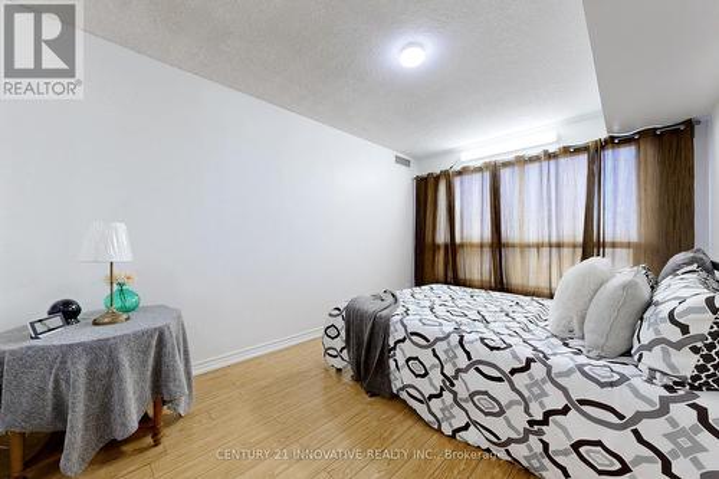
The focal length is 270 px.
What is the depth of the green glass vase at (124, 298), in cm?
168.3
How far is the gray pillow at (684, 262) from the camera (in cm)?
162.1
